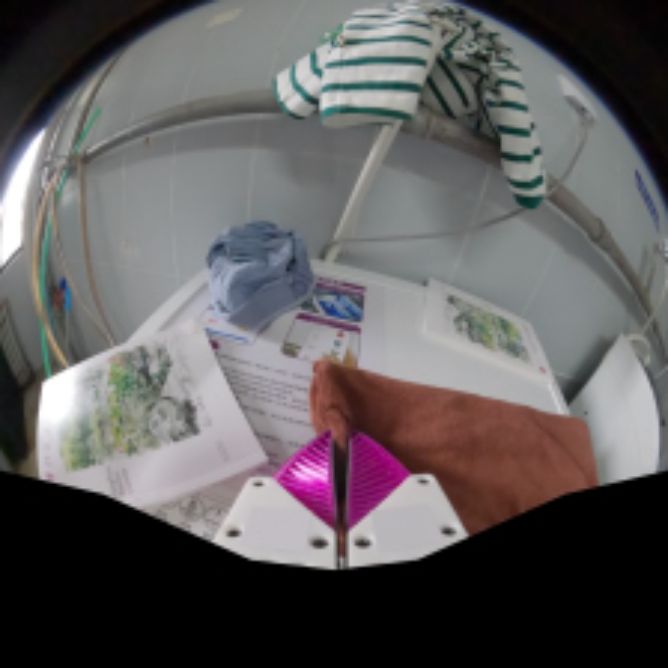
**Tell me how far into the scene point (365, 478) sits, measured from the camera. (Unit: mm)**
It's roughly 99 mm from the lens.

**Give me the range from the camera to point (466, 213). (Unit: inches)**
Its depth is about 14.7 in.

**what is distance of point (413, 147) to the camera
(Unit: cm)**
It's about 32.3 cm away.

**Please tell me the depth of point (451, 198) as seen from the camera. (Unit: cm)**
36.4 cm or so.

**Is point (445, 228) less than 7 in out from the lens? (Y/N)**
N

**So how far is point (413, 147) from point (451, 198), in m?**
roughly 0.108 m

